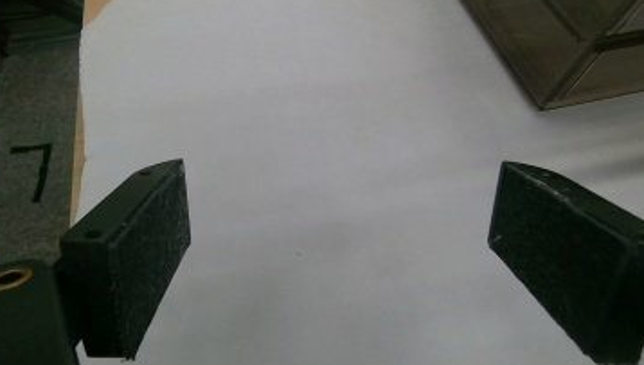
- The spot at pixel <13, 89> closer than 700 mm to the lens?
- No.
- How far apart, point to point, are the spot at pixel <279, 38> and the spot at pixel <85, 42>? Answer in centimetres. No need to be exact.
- 10 cm.
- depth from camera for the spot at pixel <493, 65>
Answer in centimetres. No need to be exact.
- 20 cm.
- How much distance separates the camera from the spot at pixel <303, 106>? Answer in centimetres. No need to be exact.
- 18 cm.
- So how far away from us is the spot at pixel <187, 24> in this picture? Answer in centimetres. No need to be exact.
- 20 cm.
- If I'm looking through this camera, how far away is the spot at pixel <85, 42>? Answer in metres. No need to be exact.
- 0.19 m.
